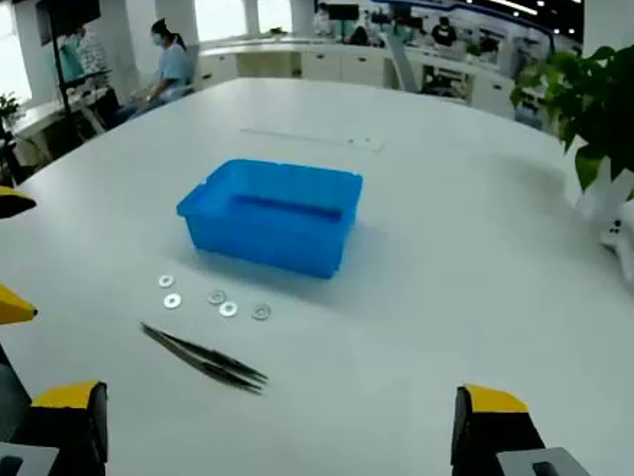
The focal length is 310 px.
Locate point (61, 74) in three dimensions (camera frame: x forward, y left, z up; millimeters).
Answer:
(1033, 1345, 913)

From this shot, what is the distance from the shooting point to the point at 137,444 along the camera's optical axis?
0.477 ft

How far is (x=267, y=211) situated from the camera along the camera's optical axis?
1.154ft

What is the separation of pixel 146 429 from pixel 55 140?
2694 mm

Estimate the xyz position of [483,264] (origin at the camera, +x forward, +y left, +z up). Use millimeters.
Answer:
(295, -181, -28)

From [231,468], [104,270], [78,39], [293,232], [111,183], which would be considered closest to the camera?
[231,468]

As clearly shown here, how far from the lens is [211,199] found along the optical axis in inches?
12.89

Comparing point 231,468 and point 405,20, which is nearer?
point 231,468

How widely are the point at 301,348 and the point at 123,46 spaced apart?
4849mm

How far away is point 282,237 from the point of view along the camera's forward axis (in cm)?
25.7

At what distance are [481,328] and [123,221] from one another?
1.389 ft

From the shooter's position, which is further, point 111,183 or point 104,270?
point 111,183

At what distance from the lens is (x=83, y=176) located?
450mm

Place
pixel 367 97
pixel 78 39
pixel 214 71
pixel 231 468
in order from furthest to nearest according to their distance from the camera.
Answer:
pixel 214 71, pixel 78 39, pixel 367 97, pixel 231 468

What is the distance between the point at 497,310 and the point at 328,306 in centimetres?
16.3

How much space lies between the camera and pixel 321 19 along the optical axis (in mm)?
4410

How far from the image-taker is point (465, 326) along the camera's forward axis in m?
0.236

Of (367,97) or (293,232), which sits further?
(367,97)

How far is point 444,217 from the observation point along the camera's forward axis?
0.359m

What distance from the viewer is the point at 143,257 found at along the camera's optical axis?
288 millimetres

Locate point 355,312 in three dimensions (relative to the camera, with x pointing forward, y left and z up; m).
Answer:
(0.249, -0.033, -0.062)

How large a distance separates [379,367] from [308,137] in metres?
0.437

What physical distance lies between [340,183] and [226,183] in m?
0.135
